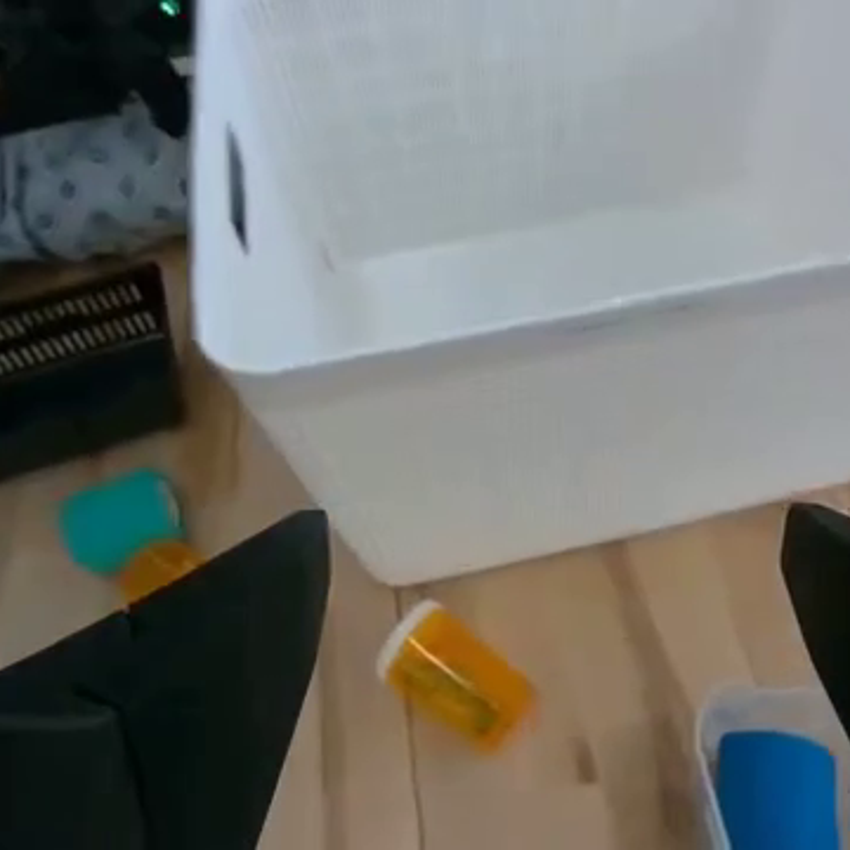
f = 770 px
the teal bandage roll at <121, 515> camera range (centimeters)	41.8
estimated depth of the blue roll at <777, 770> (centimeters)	33.3
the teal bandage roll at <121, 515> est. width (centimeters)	4.4
